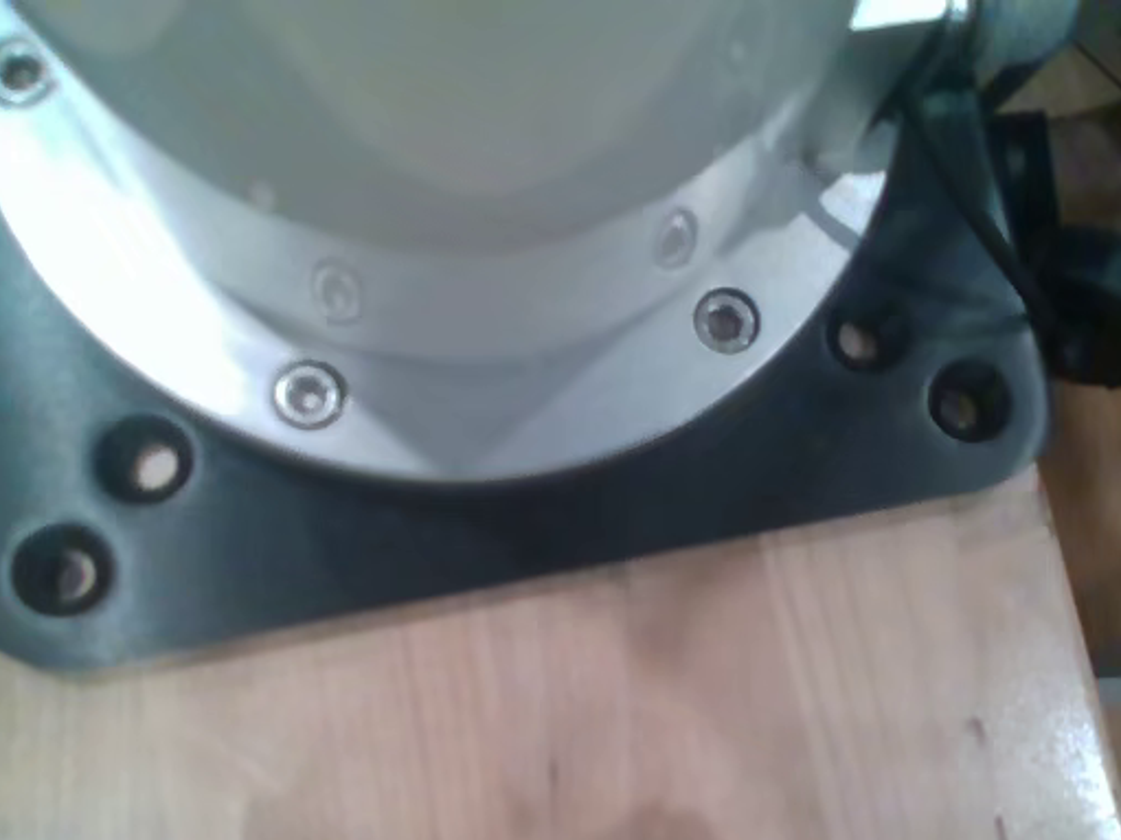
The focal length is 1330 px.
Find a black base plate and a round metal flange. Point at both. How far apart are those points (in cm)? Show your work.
Black base plate: at (264, 542), depth ≈ 17.2 cm
Round metal flange: at (547, 356), depth ≈ 13.2 cm
Gap across the image ≈ 4.3 cm
Depth gap = 17.2 − 13.2 = 4.0 cm
Distance = √(gap across the image² + depth gap²) = √(4.3² + 4.0²) = 5.9 cm
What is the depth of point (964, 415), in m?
0.19
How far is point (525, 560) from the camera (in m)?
0.16
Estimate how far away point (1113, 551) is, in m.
1.03
